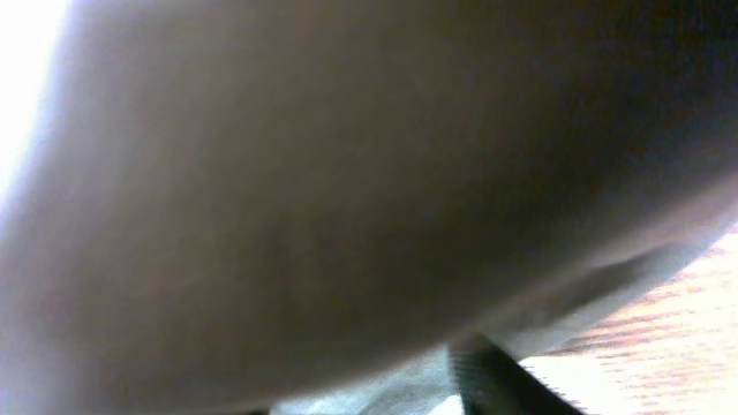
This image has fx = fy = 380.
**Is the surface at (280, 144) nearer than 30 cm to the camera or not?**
Yes

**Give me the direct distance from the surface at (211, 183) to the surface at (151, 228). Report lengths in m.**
roughly 0.029 m

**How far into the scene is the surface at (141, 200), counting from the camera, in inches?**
Somewhere near 4.8 in.

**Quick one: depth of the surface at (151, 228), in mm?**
Approximately 122 mm.

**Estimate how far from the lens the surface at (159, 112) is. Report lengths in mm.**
I'd say 111 mm.

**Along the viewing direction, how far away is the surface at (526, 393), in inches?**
About 2.3 in from the camera.

